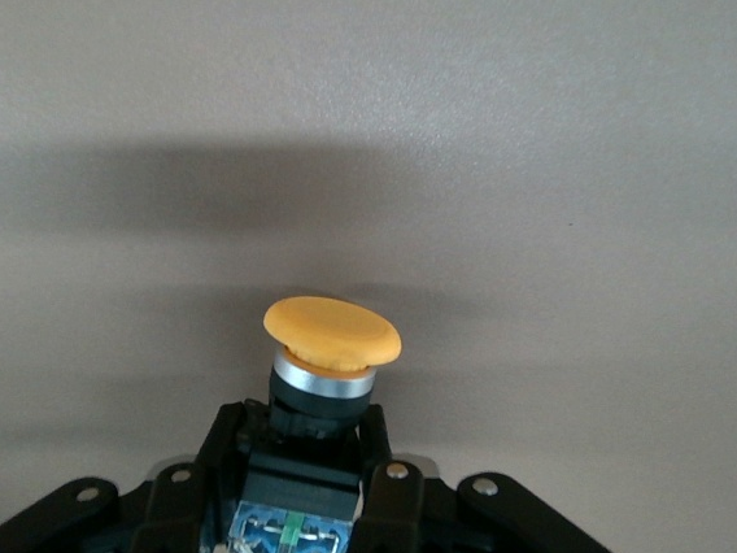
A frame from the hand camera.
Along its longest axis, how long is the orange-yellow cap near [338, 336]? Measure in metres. It's about 0.040 m long.
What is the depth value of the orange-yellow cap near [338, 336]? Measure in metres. Roughly 0.141 m from the viewpoint.
